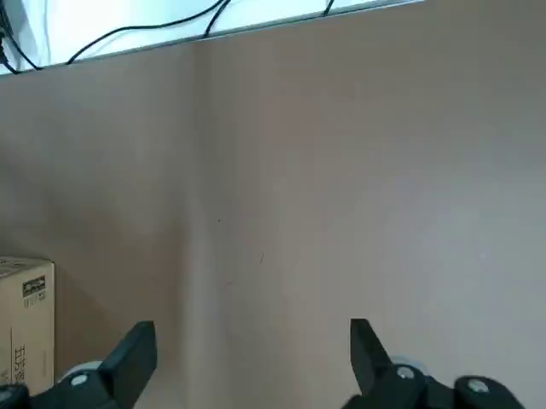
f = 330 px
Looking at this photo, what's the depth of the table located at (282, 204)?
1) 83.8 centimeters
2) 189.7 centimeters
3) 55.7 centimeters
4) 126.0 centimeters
3)
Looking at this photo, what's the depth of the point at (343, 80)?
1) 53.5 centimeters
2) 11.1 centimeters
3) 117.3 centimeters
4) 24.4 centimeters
1)
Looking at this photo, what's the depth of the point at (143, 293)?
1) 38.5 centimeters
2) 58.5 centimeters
2)
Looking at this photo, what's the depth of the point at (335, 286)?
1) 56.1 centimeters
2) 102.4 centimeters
1)
